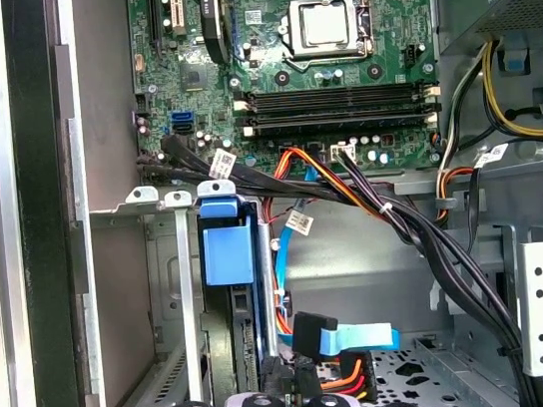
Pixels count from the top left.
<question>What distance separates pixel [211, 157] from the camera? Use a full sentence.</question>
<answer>The camera sees pixel [211, 157] at a depth of 32.1 cm.</answer>
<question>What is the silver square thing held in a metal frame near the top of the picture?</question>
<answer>A computer processor</answer>
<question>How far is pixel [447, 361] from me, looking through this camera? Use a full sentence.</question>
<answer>In camera coordinates, pixel [447, 361] has a depth of 30.1 cm.</answer>
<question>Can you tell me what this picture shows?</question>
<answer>It shows the inside of a desktop computer, with a green circuit board at the top, bundles of cables and some blue plastic parts.</answer>
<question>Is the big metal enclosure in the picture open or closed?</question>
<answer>It is open.</answer>
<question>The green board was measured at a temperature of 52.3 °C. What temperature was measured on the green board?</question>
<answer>52.3 °C</answer>
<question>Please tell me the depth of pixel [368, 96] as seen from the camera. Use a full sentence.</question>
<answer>In this image, the depth of pixel [368, 96] is roughly 32.0 cm.</answer>
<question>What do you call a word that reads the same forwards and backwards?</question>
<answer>It is called a palindrome.</answer>
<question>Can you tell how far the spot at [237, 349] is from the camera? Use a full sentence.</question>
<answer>Relative to the camera, the spot at [237, 349] sits at a depth of 18.6 cm.</answer>
